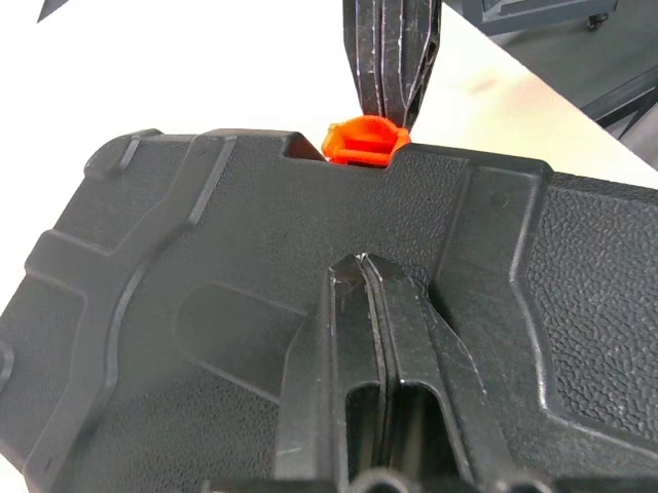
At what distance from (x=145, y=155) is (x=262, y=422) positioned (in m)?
0.120

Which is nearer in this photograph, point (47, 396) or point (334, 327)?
point (334, 327)

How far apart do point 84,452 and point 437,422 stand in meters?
0.112

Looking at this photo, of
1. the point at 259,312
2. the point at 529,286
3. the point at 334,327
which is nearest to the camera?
the point at 334,327

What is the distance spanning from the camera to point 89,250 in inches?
6.01

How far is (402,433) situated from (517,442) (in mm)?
34

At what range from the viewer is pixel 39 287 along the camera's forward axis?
16.1 cm

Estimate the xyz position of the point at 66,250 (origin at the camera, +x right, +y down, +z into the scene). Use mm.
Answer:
(-104, 1, 160)

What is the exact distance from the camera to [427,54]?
0.124 m

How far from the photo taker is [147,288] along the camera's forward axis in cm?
13.1

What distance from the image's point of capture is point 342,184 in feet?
0.383

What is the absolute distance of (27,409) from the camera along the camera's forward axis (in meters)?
0.139

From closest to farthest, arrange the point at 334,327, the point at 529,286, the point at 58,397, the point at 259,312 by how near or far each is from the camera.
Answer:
the point at 334,327
the point at 529,286
the point at 259,312
the point at 58,397

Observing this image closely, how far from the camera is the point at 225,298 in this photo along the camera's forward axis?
0.116 metres

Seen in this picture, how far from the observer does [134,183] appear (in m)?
0.162

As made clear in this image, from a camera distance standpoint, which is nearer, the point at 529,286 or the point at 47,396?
the point at 529,286

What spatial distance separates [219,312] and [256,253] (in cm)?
2.0

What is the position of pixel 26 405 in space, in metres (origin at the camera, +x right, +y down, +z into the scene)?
(-0.106, 0.056, 0.141)

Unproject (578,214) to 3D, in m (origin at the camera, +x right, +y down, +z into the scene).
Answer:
(0.057, -0.008, 0.093)

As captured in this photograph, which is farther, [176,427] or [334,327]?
[176,427]

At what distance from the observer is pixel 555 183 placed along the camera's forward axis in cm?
9.6

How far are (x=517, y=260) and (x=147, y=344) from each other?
10.5cm

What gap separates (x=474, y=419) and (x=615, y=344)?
0.047 m
